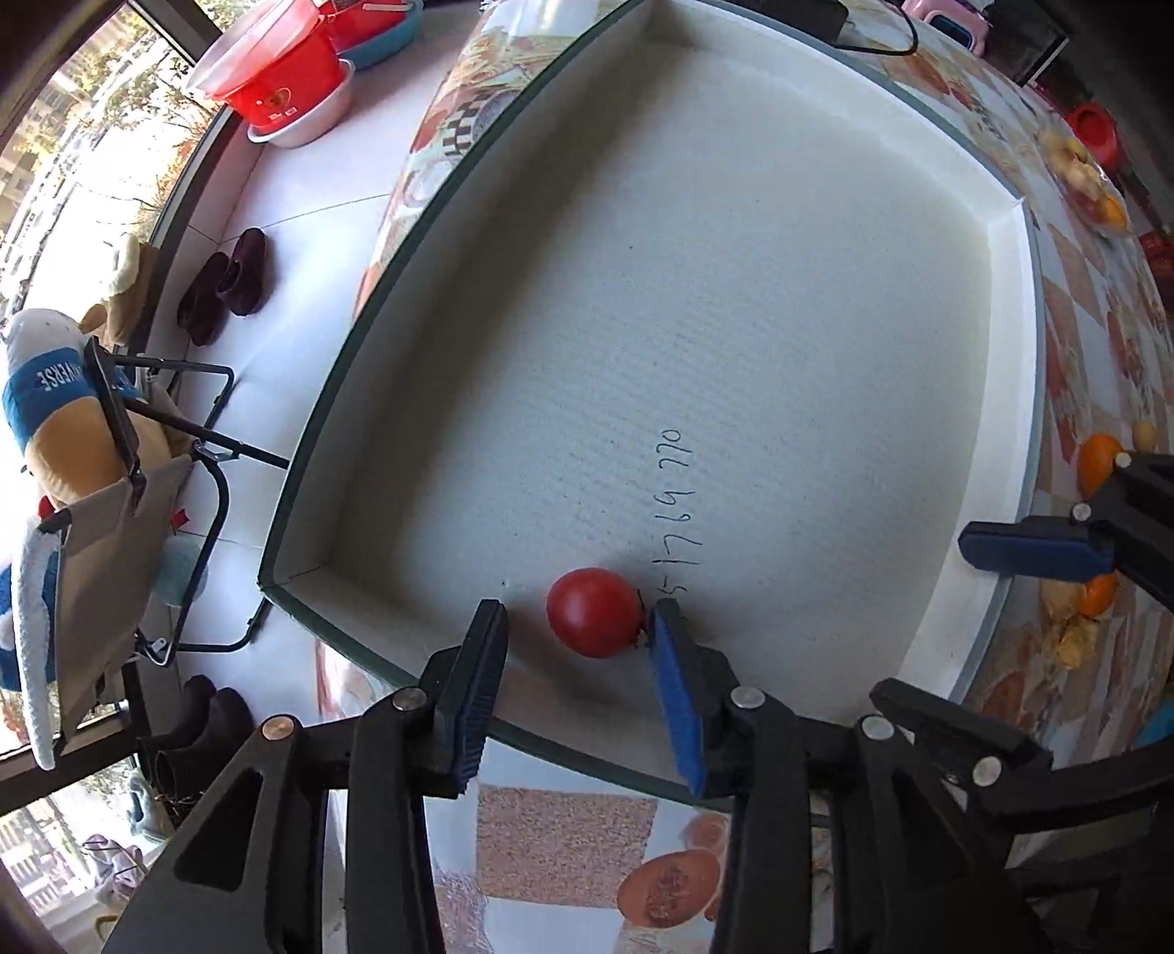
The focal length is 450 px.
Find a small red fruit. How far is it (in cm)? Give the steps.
Position in the image: (593, 607)
Edge pixels: (580, 569), (609, 656)
Apparent size = √((609 − 580)² + (656 − 569)²) = 92 px
Real size ≈ 2.3 cm
Distance = focal length × real size / apparent size = 450 × 2.3 / 92 = 11.2 cm
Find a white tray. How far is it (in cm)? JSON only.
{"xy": [719, 279], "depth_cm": 11.3}
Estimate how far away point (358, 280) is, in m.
0.708
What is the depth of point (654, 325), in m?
0.115
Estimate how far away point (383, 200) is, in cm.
70.8
